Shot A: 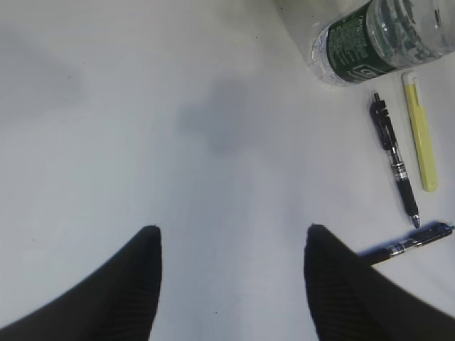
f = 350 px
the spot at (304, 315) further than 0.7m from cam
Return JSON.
{"result": false}
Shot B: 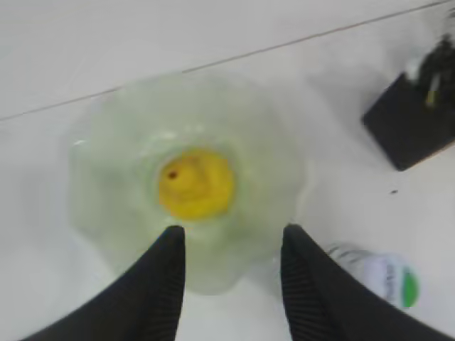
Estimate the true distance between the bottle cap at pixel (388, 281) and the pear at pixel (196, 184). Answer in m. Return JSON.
{"result_m": 0.159}
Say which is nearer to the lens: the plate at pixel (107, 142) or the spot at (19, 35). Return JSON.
{"result": "plate at pixel (107, 142)"}
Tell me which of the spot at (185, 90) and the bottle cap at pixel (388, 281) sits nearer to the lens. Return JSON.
{"result": "bottle cap at pixel (388, 281)"}
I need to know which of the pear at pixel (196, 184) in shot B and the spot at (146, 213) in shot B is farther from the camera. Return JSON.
{"result": "spot at (146, 213) in shot B"}
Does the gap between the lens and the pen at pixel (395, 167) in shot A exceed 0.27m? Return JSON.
{"result": true}
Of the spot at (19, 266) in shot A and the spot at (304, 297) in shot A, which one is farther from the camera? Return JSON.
{"result": "spot at (304, 297) in shot A"}
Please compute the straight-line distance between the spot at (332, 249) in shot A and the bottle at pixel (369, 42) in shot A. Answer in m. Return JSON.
{"result_m": 0.204}
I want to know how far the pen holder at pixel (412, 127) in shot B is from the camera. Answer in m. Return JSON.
{"result_m": 0.334}
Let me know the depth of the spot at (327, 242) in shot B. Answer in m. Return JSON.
{"result_m": 0.356}
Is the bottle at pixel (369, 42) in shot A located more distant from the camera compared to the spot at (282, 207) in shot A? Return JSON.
{"result": false}
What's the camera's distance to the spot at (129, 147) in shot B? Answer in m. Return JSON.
{"result_m": 0.362}
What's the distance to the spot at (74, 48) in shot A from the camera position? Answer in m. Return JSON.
{"result_m": 0.266}
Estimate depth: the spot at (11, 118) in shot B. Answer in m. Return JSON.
{"result_m": 0.384}
